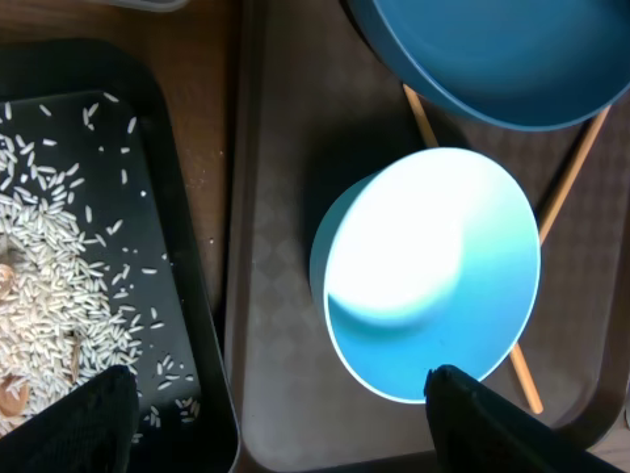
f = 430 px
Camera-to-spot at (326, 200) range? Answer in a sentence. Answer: The camera is separated from the spot at (326, 200) by 22.3 centimetres.
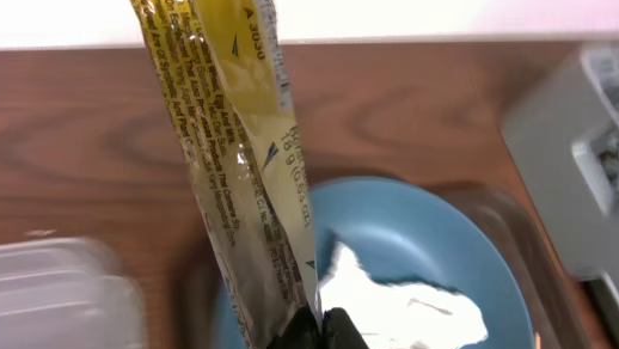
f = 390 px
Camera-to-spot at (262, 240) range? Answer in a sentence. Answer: The camera is separated from the spot at (262, 240) by 8.1 centimetres.
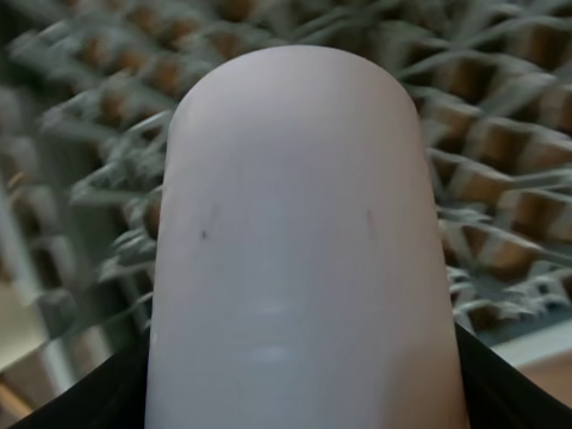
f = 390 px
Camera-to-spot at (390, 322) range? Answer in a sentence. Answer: The camera is separated from the spot at (390, 322) by 6.5 centimetres.
